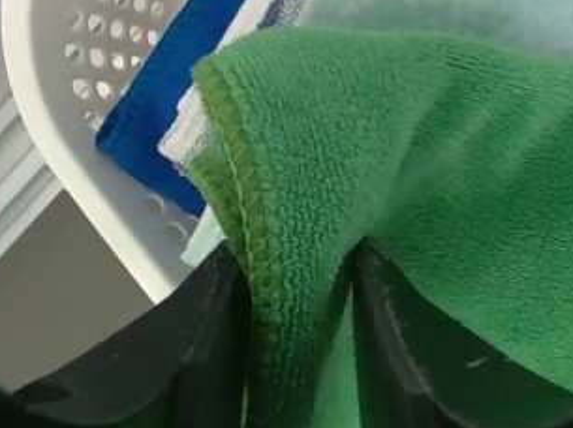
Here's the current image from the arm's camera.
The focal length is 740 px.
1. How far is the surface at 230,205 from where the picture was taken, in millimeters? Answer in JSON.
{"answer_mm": 125}
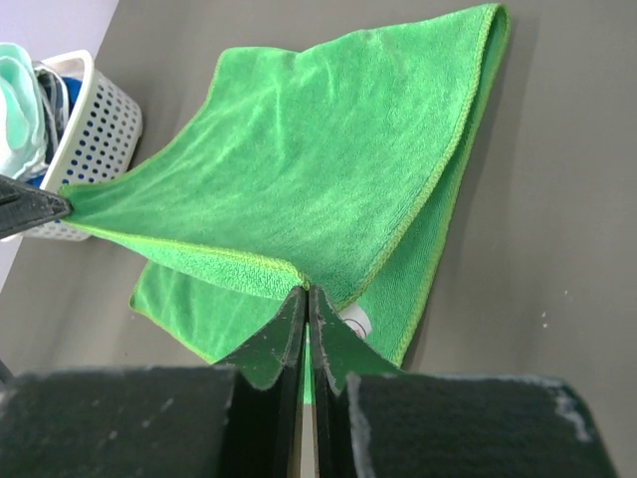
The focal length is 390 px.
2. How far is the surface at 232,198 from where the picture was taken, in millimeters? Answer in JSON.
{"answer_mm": 338}
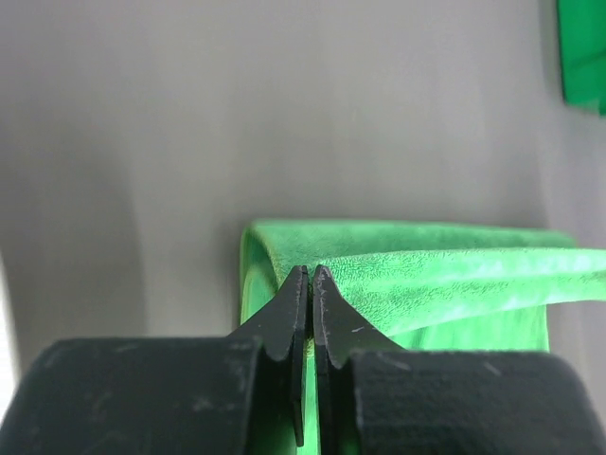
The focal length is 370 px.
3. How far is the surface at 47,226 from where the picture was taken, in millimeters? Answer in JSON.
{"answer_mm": 173}
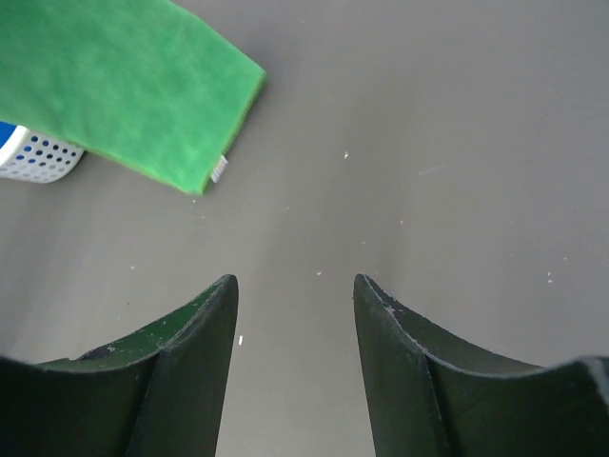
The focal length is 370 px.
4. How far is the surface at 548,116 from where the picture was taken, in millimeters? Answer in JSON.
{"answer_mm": 283}
